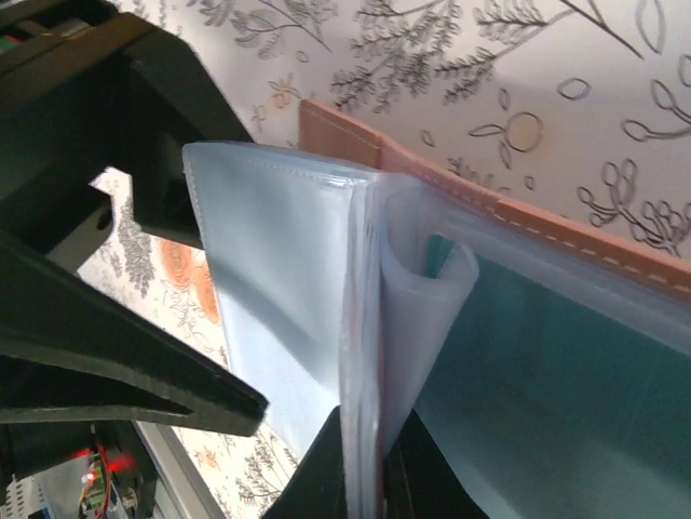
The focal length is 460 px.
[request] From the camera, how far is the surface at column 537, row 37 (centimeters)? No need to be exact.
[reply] ~10 cm
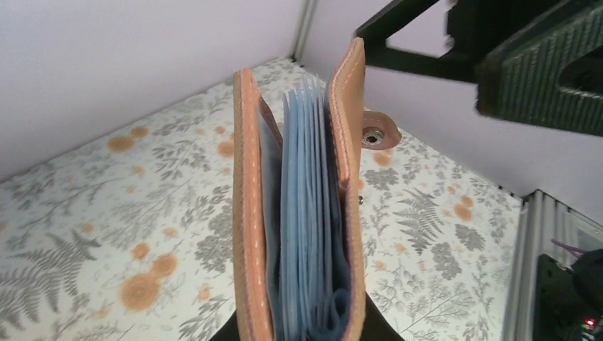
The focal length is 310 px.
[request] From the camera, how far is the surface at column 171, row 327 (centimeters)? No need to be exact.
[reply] ~37 cm
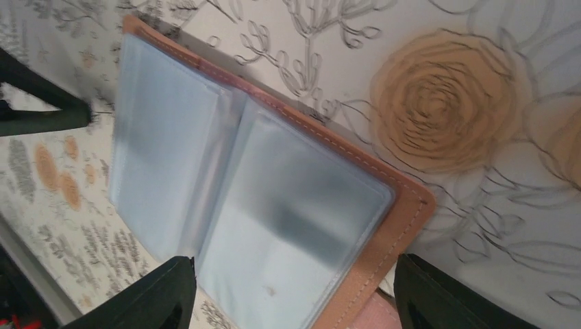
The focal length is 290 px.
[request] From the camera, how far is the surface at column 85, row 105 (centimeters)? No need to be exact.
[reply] ~18 cm
